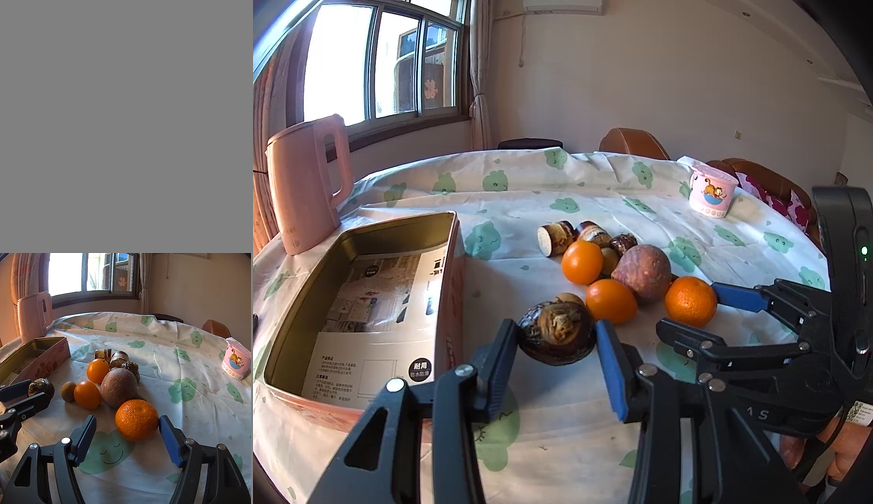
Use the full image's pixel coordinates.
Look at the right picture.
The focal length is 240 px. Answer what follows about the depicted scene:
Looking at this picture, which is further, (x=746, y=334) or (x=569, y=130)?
(x=569, y=130)

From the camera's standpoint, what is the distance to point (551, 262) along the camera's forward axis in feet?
0.765

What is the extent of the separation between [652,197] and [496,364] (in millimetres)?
422

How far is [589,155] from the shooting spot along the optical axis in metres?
0.440

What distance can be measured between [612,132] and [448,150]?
1.328 meters

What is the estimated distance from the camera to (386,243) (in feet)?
0.705

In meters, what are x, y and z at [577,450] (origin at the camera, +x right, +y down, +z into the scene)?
(0.012, 0.099, 0.098)

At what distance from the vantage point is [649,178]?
0.426 meters

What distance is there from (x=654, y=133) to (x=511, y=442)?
8.720ft

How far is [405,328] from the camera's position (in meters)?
0.153

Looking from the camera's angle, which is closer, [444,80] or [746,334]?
[746,334]

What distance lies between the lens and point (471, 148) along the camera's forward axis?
2.015 meters

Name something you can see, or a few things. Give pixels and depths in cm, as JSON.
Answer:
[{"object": "open tin box", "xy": [369, 279], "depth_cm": 19.1}, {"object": "wrinkly dark round fruit", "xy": [557, 336], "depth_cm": 10.7}]

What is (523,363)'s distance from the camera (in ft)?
0.469

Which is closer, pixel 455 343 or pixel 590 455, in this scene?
pixel 590 455

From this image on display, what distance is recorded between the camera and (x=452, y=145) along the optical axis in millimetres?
1713

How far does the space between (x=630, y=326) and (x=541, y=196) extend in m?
0.263

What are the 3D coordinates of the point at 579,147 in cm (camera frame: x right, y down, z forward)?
(24.1, -122.7, 226.5)
